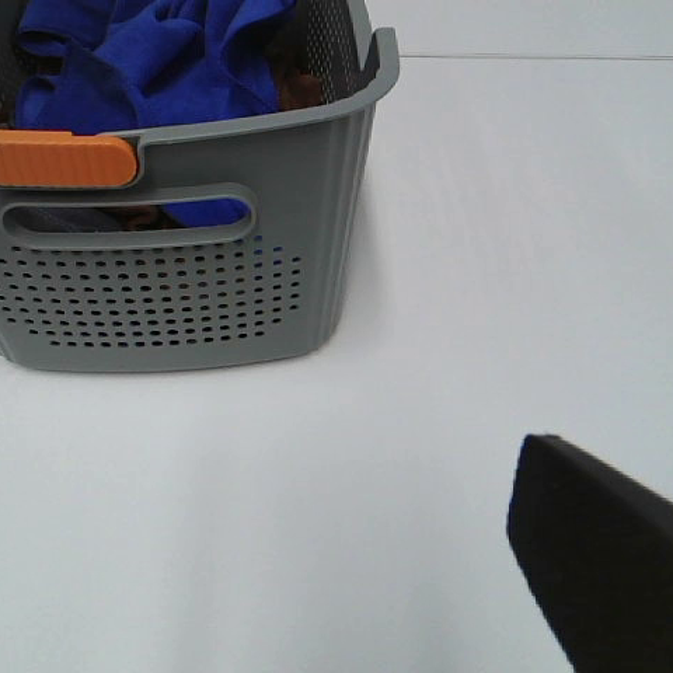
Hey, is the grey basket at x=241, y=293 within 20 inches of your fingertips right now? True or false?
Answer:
true
